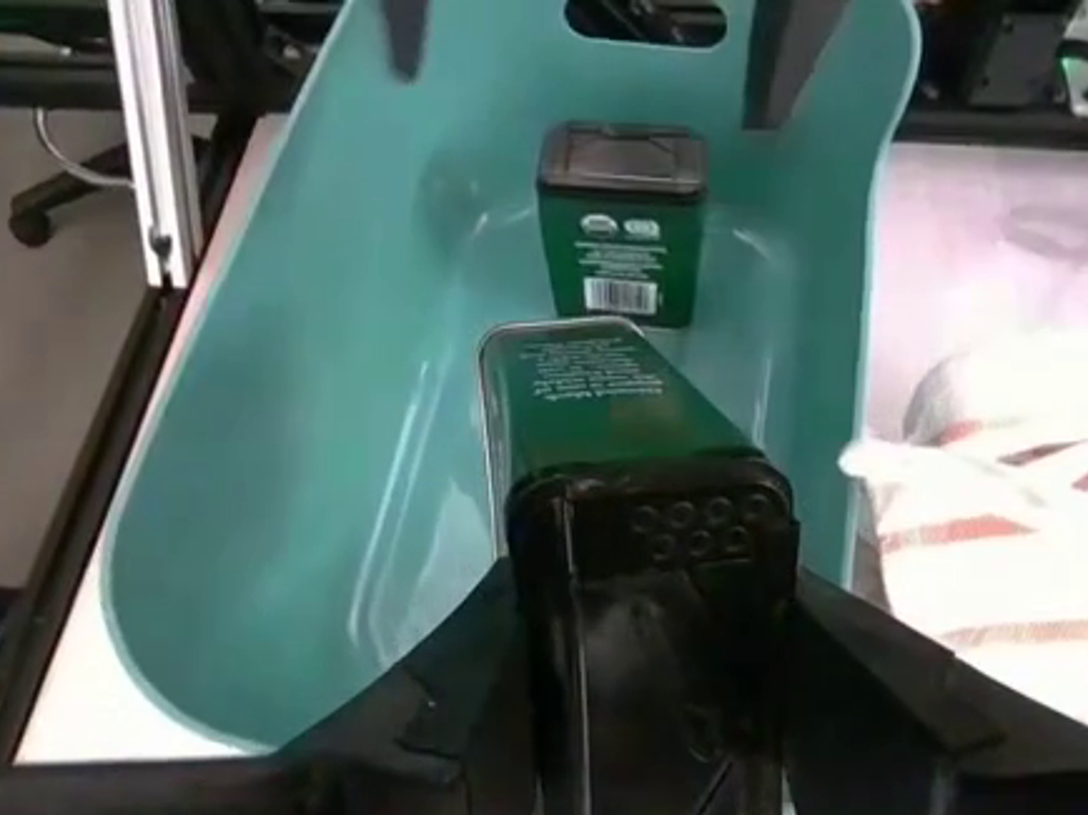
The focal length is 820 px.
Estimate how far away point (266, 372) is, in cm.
26.2
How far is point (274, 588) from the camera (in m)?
0.29
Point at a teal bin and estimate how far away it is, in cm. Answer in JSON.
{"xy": [299, 537], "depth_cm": 30.1}
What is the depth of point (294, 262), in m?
0.27
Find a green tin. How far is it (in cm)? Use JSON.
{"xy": [622, 176], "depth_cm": 28.2}
